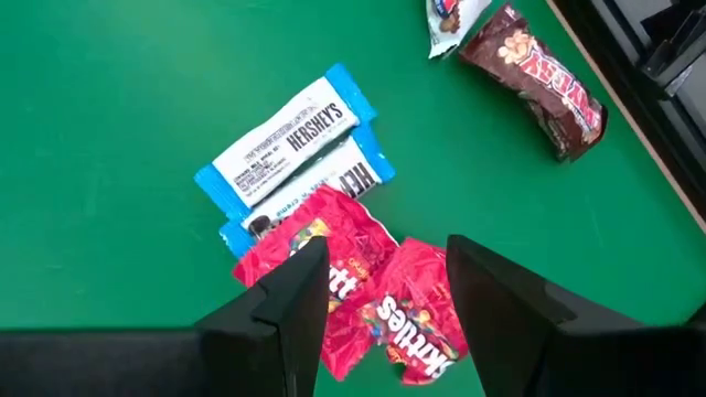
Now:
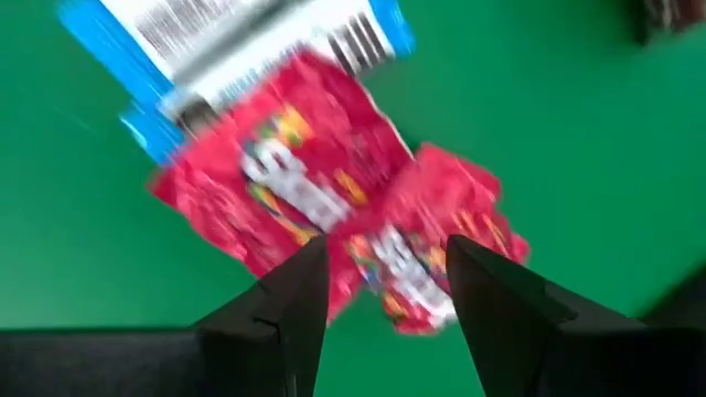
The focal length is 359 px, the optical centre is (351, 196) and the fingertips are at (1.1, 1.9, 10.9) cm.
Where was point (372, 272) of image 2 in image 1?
[377, 329]
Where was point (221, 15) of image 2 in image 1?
[278, 170]
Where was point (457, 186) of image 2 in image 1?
[431, 264]
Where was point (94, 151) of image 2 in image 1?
[201, 252]
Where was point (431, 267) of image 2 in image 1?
[420, 325]
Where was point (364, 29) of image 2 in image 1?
[361, 170]
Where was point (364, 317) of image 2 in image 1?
[373, 374]
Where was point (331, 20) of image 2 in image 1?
[341, 168]
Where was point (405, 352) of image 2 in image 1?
out of view
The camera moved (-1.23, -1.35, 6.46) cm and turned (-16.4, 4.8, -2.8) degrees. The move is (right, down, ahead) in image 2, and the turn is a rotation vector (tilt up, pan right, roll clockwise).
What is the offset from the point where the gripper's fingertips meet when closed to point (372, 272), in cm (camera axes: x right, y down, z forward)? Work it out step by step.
Match in image 1: (377, 329)
Lens distortion: small
Without the rotation = (377, 329) rotated by (16.4, -4.8, 2.8) degrees = (342, 221)
Disparity in y = 221 - 272 = -51 px
Pixels from centre = 221 - 196 = 25 px
Depth = (focal length * move down - pixels from centre * move ahead) / disparity = (359 * (-1.35) - 25 * 6.46) / (-51) = (-484.65 - 161.5) / (-51) = -646.15 / (-51) = 12.7 cm
Right of the camera = (x - centre x) * depth / focal length = (372 - 351) * 12.7 / 359 = 0.7 cm
Down from the camera = (y - centre y) * depth / focal length = (272 - 196) * 12.7 / 359 = 2.7 cm
From the fingertips = (right, down, depth) - fingertips = (0.7, 2.7, 12.7) - (1.1, 1.9, 10.9) = (-0.4, 0.8, 1.8) cm
Between the fingers? maybe
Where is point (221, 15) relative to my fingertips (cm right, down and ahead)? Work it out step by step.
Match in image 1: (278, 170)
Lens distortion: small
Without the rotation = (278, 170) rotated by (16.4, -4.8, 2.8) degrees = (244, 55)
Disparity in y = 55 - 15 = 40 px
Pixels from centre = 55 - 196 = -141 px
Depth = (focal length * move down - pixels from centre * move ahead) / disparity = (359 * (-1.35) - (-141) * 6.46) / 40 = (-484.65 - (-910.86)) / 40 = 426.21 / 40 = 10.7 cm
Right of the camera = (x - centre x) * depth / focal length = (221 - 351) * 10.7 / 359 = -3.9 cm
Down from the camera = (y - centre y) * depth / focal length = (15 - 196) * 10.7 / 359 = -5.4 cm
From the fingertips = (right, down, depth) - fingertips = (-3.9, -5.4, 10.7) - (1.1, 1.9, 10.9) = (-5.0, -7.3, -0.2) cm
Between the fingers? no
